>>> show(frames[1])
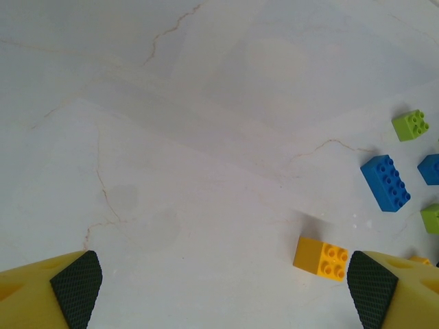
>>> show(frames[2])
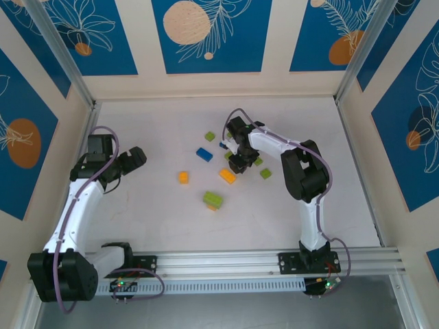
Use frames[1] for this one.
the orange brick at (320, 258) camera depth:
0.253 m
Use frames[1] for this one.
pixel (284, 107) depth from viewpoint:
0.302 m
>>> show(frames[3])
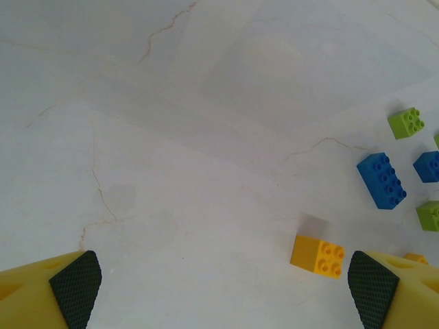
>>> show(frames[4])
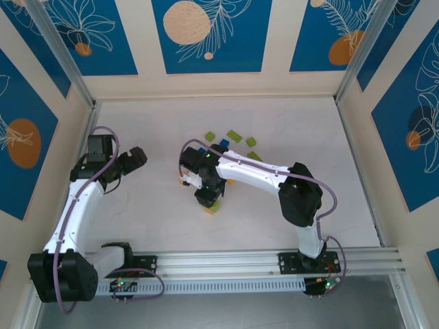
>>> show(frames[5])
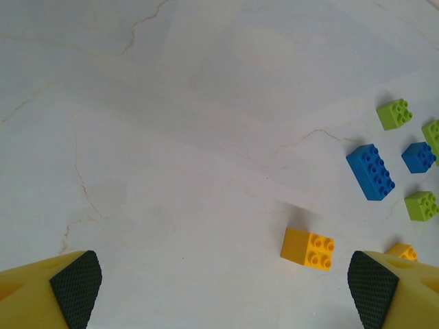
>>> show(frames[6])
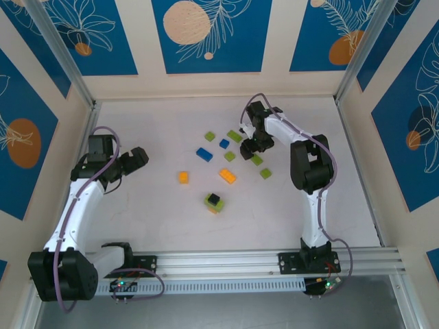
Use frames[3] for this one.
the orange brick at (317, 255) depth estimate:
0.253 m
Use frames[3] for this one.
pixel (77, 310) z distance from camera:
0.081 m
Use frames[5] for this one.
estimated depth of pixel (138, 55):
0.247 m
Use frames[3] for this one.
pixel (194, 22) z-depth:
0.276 m
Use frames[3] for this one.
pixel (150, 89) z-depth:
0.253 m
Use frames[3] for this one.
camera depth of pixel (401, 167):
0.360 m
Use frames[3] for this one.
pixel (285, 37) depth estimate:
0.314 m
